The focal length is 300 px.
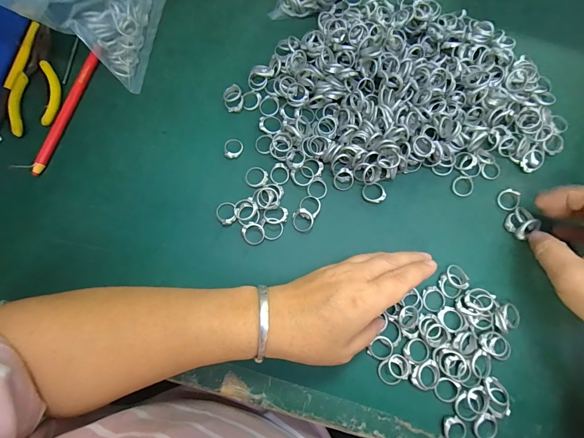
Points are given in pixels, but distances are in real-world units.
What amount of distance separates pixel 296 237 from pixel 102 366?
0.571ft

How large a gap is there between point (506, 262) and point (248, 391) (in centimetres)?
26.4

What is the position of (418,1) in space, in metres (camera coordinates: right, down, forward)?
(0.135, -0.232, 0.320)

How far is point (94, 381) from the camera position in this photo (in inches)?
7.63

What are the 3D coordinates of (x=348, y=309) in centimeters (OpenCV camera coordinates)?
(4.0, 6.4, 21.0)

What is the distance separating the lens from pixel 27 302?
0.692ft

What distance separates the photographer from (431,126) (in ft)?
0.972

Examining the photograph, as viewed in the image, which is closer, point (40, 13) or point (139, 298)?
point (139, 298)

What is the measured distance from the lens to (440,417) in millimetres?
254

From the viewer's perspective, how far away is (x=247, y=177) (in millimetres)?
296

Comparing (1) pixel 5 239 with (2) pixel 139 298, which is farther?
(1) pixel 5 239

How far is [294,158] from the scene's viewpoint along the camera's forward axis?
30.0 cm

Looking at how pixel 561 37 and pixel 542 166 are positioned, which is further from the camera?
pixel 561 37

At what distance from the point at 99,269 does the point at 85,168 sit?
0.103 m

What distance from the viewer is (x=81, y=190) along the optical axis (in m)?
0.291

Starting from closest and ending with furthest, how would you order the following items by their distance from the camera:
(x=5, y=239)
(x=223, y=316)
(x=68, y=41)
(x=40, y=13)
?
(x=223, y=316)
(x=40, y=13)
(x=5, y=239)
(x=68, y=41)

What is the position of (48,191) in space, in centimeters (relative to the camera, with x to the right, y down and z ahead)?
(-23.4, -2.7, 28.9)

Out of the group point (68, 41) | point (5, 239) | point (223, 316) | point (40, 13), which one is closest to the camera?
point (223, 316)

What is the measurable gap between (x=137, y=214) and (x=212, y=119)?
120 millimetres

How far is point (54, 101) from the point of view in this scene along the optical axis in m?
0.302

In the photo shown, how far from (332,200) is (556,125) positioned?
0.816 ft

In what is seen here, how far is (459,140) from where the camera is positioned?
0.979ft

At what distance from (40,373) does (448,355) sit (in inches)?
11.90
